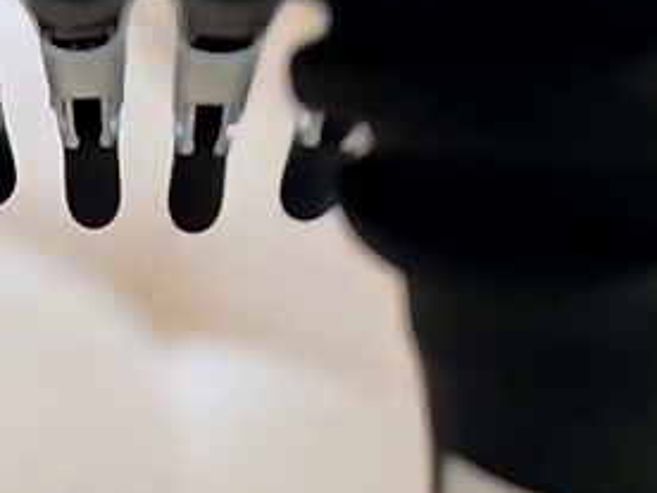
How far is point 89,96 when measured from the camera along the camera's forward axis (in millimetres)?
156

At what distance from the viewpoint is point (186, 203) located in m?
0.179

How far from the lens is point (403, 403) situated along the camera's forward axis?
0.417 metres

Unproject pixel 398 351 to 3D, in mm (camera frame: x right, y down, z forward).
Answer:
(39, 61, 433)

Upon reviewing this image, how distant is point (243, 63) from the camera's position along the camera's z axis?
0.454 feet

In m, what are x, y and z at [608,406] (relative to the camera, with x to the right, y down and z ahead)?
(0.020, 0.012, 0.057)

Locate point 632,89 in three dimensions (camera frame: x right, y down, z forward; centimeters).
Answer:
(1.8, -0.9, 5.0)

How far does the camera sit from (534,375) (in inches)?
2.29

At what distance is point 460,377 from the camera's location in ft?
0.204

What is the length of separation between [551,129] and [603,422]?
2.2cm

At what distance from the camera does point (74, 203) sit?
0.618 feet

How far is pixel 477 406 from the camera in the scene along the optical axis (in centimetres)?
6.2

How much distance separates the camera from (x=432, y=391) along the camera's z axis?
6.7 centimetres
